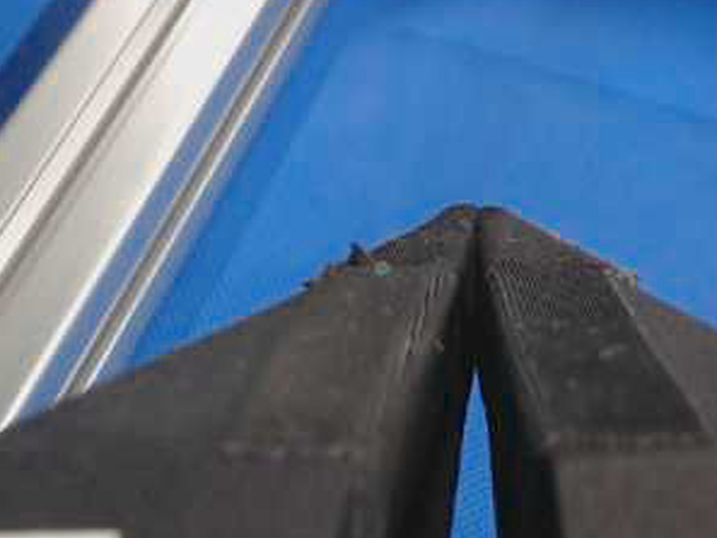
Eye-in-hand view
point (710, 174) to point (616, 351) straight line (mm) ... 200
range to point (95, 54) (mm) ... 276
lens-to-point (334, 302) distance (mm) ... 112
range delta point (710, 174) minus point (295, 363) (mm) ... 194
point (616, 351) depth estimate (mm) ... 97
3D distance between point (312, 515) and point (334, 302) (mm) ... 40
